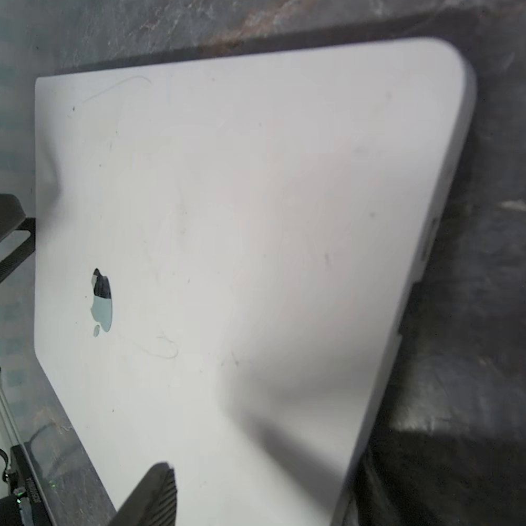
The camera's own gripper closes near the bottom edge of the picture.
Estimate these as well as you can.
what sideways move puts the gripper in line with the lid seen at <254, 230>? About 0.002 metres to the left, I think.
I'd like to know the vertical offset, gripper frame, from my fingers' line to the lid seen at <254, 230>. I'd say 0.056 metres up.
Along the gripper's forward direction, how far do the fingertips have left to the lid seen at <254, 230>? That'd be 0.037 metres.
